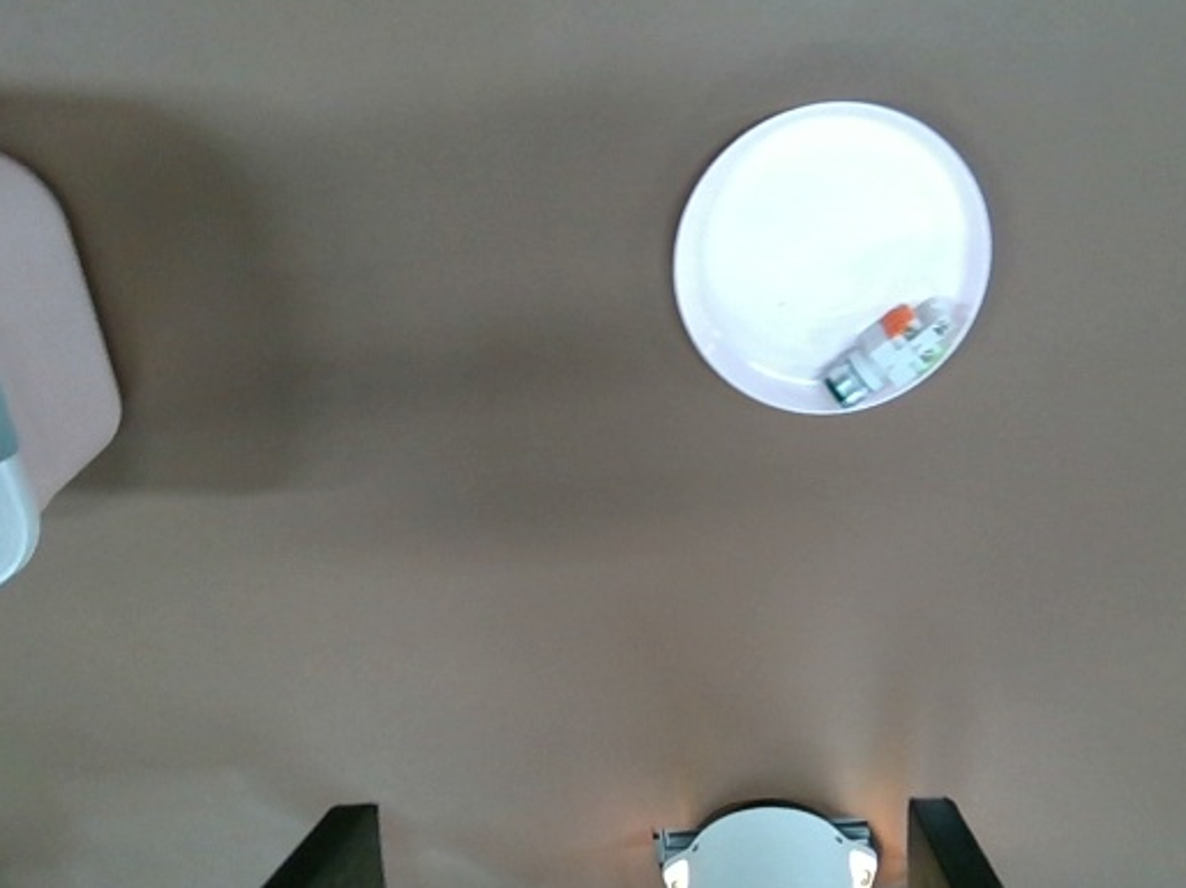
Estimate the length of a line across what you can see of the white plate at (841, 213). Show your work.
Real size ~ 18.6 cm
Opposite edges: (691, 333), (969, 168)
Apparent size = sqrt((969 - 691)**2 + (333 - 168)**2) = 323 px
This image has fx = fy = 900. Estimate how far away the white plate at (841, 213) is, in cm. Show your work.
Distance = focal length * real size / apparent size = 900 * 18.6 / 323 = 51.8 cm
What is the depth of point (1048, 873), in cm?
80.7
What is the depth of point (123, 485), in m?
0.618
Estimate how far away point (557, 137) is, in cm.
50.8
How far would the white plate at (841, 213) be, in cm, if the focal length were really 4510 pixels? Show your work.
Distance = focal length * real size / apparent size = 4510 * 18.6 / 323 = 259.7 cm
